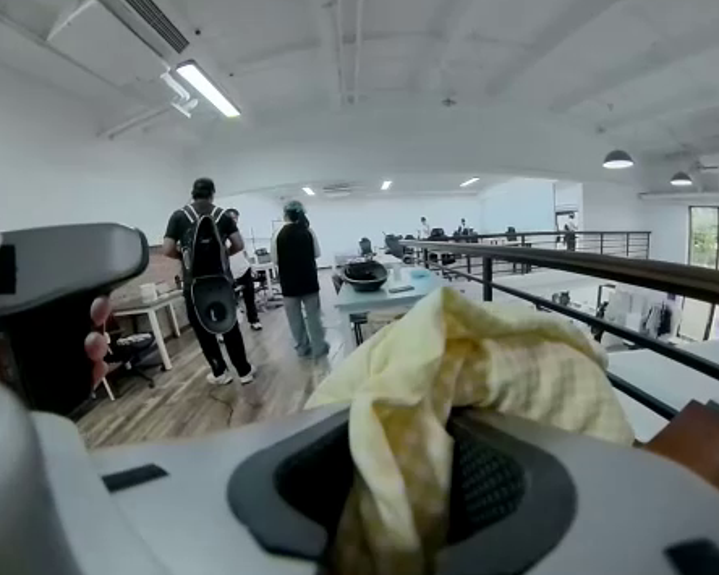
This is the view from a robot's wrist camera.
Q1. In three-dimensional space, how far apart are the spot at pixel <376, 120> and the spot at pixel <447, 132>?
Options: 122 centimeters | 263 centimeters
A1. 122 centimeters

Q2. Roughly how far is the spot at pixel <290, 373> from the spot at pixel <285, 389> in the actual scene?
Options: 26 centimeters | 4 centimeters | 14 centimeters | 7 centimeters
A2. 26 centimeters

Q3. Who is nearer to the camera, the spot at pixel <285, 389> or the spot at pixel <298, 156>?
Options: the spot at pixel <285, 389> | the spot at pixel <298, 156>
A3. the spot at pixel <285, 389>

